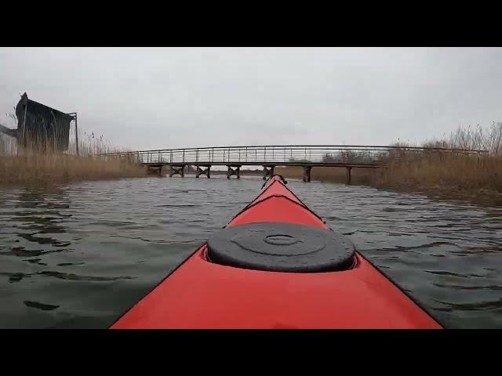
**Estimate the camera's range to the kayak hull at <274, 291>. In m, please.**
0.498 m.

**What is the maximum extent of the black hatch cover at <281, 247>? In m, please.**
0.271 m.

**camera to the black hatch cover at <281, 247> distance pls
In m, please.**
0.668 m.

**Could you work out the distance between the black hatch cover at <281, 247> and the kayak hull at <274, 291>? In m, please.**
0.175 m.

